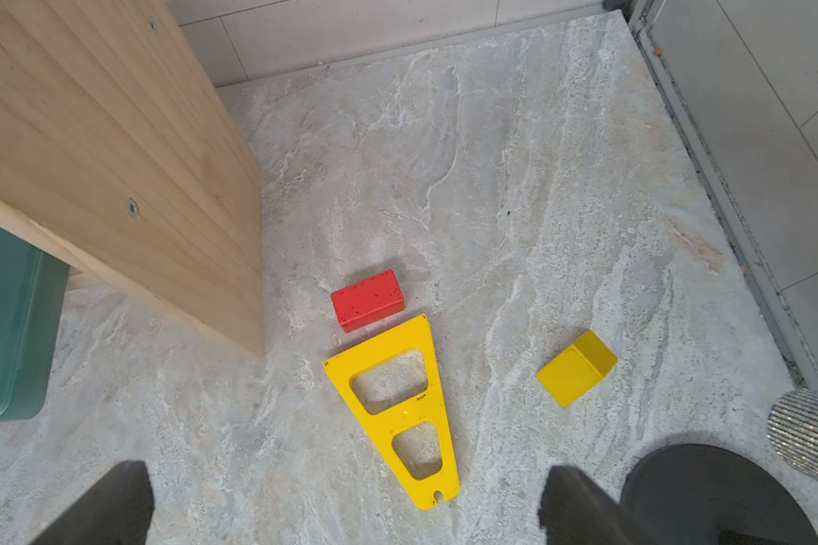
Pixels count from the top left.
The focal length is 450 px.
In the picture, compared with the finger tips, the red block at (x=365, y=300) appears higher.
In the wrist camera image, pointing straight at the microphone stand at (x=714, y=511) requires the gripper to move down.
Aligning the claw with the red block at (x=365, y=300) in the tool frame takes 16 mm to the right and 136 mm down.
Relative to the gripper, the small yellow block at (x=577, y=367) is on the right.
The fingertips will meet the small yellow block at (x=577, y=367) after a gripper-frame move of 175 mm to the right, 152 mm down and 199 mm forward.
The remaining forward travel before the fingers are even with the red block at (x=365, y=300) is 255 mm.
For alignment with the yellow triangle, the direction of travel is right.
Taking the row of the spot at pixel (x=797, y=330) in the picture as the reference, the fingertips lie below it.
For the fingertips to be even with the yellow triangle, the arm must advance 193 mm.
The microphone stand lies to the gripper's right.
